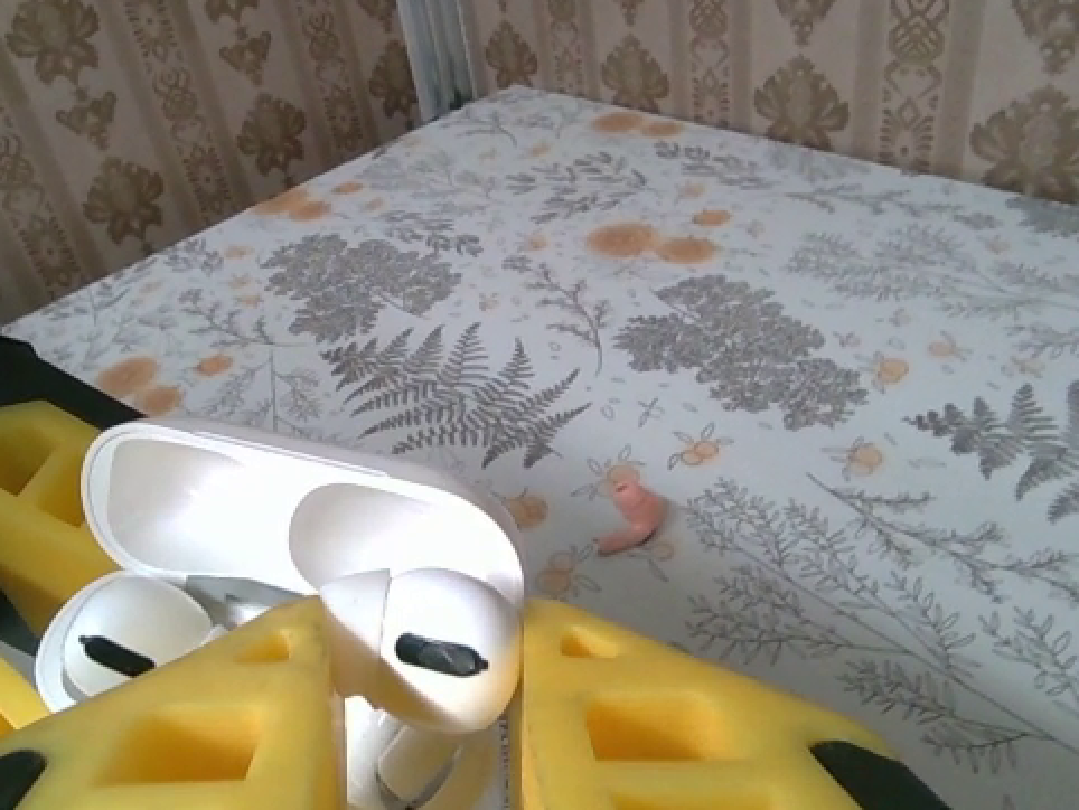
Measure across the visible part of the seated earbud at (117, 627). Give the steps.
Actual size: about 2.1 cm
Edges: (37, 665), (189, 594)
Size in pixels = sqrt((189 - 37)^2 + (665 - 594)^2) = 168 px
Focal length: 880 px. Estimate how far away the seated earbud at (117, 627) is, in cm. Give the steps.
Distance from the camera = focal length * actual size / size in pixels = 880 * 2.1 / 168 = 11.0 cm
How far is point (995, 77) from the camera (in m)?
0.467
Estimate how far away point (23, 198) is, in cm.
66.5
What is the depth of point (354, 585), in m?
0.088
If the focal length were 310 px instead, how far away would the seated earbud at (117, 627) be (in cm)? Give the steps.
Distance from the camera = focal length * actual size / size in pixels = 310 * 2.1 / 168 = 3.9 cm
